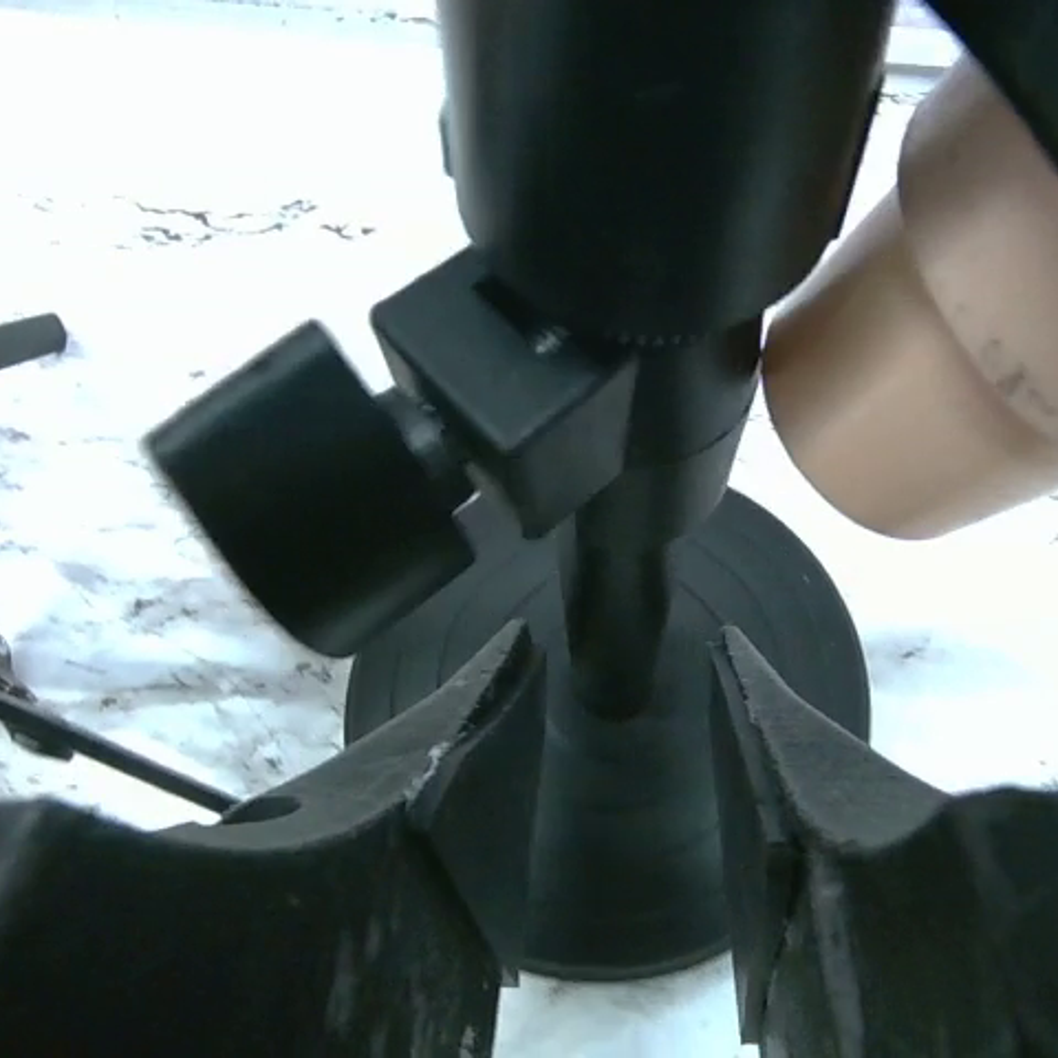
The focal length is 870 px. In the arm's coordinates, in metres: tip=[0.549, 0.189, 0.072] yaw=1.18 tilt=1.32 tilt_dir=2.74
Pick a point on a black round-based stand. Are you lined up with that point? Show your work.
Black round-based stand: at (609, 728)
Where the gripper would land, going straight down: (625, 648)
Offset right in the picture ≈ -0.003 m
Offset up in the picture ≈ -0.006 m
Picture right, in the arm's axes = (cos(yaw), sin(yaw)) = (cos(1.18), sin(1.18)) = (0.381, 0.925)
Picture up, in the arm's axes = (-sin(yaw), cos(yaw)) = (-0.925, 0.381)
Move = offset right × picture right + offset up × picture up = -0.003 × (0.381, 0.925) + (-0.006) × (-0.925, 0.381) = (0.004, -0.005) m
New position = tip + move = (0.549, 0.189) + (0.004, -0.005) = (0.553, 0.184) m
Length of the move = √(0.004² + (-0.005)²) = 0.006 m
Lined up (within 0.02 m)? 0.006 < 0.02, so yes
